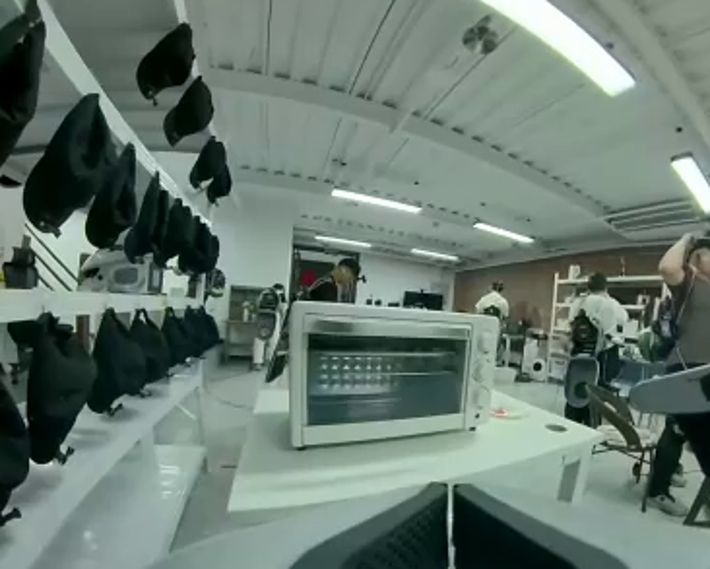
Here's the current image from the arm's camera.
What's the distance from my viewpoint to point (191, 344)? Answer in millimeters.
Answer: 1191 mm
I'd like to know which is nearer the camera: point (344, 463) or point (637, 498).
Answer: Point (344, 463)
Could you estimate how far point (309, 154) is from the camera? Answer in millimeters.
Answer: 3820 mm
